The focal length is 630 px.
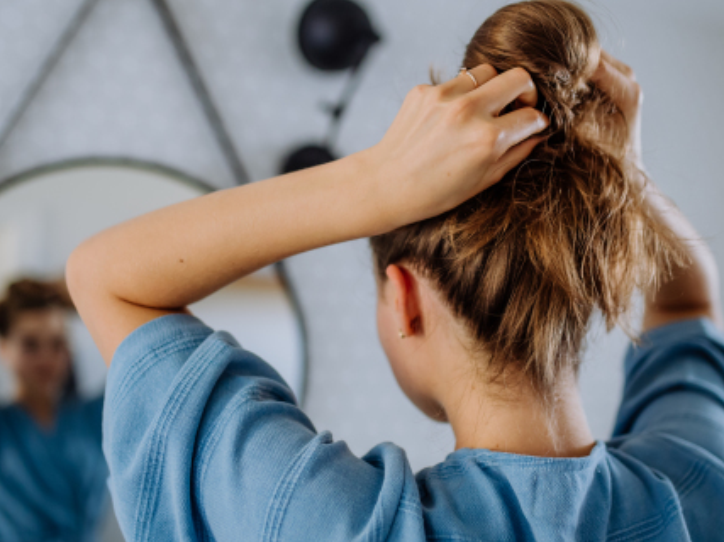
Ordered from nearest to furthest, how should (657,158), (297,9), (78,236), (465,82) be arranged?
(465,82) < (78,236) < (297,9) < (657,158)

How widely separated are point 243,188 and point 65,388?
726 millimetres

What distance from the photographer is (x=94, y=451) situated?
3.40 ft

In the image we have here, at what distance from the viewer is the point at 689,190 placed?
1.70 metres

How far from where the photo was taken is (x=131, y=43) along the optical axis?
1149mm

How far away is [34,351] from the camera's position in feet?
3.30

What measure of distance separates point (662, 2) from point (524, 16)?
1485 mm

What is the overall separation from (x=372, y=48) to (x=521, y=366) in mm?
984

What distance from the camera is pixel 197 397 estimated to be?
421 mm

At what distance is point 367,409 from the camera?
1.31 metres

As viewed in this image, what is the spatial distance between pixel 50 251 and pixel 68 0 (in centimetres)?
44

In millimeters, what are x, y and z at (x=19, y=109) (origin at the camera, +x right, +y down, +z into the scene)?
(-552, -262, 1043)

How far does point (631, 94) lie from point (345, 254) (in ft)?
2.64

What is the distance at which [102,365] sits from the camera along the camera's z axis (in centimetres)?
103

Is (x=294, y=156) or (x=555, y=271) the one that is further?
(x=294, y=156)

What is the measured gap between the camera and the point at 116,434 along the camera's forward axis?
443mm

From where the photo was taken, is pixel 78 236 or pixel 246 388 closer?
pixel 246 388

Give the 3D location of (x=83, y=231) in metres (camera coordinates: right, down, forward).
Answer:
(-0.46, -0.07, 1.06)

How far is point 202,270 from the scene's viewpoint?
1.51 feet

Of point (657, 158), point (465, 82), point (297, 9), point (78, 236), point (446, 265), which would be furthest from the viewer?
point (657, 158)

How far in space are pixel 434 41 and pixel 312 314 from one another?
0.68 metres

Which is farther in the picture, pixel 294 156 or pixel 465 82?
pixel 294 156

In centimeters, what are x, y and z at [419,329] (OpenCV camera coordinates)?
(5, 5, 55)
